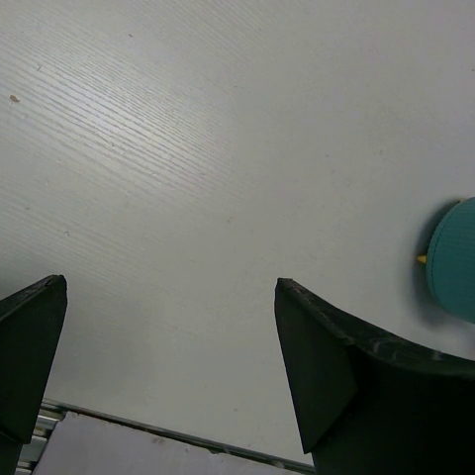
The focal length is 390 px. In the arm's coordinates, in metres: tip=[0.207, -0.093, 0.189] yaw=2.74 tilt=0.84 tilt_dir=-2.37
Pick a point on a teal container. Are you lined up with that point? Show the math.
Teal container: pixel (465, 264)
Going straight down, the gripper lands at: (89, 236)
Gap right in the picture ≈ 0.358 m
Gap up in the picture ≈ -0.036 m
Picture right, in the arm's axes = (cos(yaw), sin(yaw)) = (cos(2.74), sin(2.74)) = (-0.920, 0.391)
Picture up, in the arm's axes = (-sin(yaw), cos(yaw)) = (-0.391, -0.920)
Move = gap right * picture right + gap up * picture up = 0.358 * (-0.920, 0.391) + (-0.036) * (-0.391, -0.920) = (-0.315, 0.173) m
Target = tip + move = (0.207, -0.093) + (-0.315, 0.173) = (-0.108, 0.080) m
Distance to move = sqrt((-0.315)^2 + 0.173^2) = 0.359 m
Lined up (within 0.02 m)? 0.359 >= 0.02, so no
